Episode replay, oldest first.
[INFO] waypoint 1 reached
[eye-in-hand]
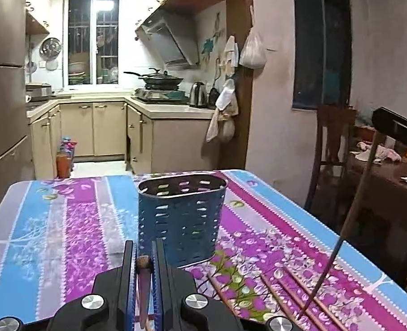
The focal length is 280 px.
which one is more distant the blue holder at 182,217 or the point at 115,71 The point at 115,71.
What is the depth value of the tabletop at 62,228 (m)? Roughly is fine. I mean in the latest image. 0.5 metres.
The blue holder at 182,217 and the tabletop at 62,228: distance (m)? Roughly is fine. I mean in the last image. 0.3 metres.
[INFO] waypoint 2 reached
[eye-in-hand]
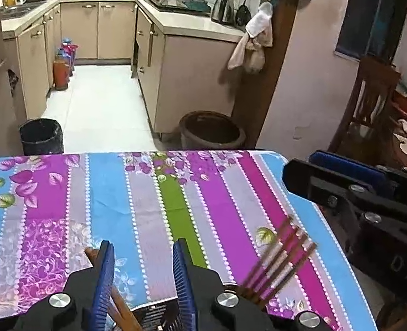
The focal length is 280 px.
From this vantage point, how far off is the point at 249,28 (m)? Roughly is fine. 1.3 metres.
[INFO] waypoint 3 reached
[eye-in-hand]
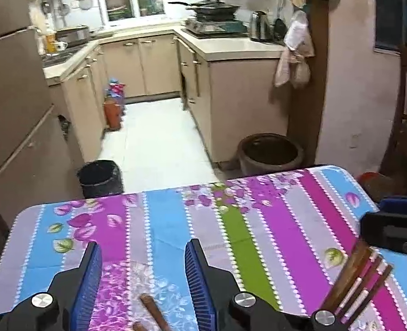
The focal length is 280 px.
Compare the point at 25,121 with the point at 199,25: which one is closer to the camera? The point at 25,121.
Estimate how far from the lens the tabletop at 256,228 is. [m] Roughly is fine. 0.5 metres.
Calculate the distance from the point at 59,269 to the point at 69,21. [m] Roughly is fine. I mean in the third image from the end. 3.7 metres.
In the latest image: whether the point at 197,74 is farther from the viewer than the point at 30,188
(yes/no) Yes.
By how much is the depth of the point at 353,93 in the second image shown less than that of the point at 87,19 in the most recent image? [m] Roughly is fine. 1.0 metres.
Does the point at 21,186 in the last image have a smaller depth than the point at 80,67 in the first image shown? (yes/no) Yes.
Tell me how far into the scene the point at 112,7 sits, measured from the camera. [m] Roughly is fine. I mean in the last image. 2.8 metres.
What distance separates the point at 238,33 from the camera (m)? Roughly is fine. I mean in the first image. 1.7 metres.
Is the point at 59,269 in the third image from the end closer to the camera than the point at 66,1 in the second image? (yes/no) Yes.
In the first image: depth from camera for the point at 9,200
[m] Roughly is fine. 0.6 metres.
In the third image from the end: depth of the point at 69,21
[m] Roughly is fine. 3.0 metres.
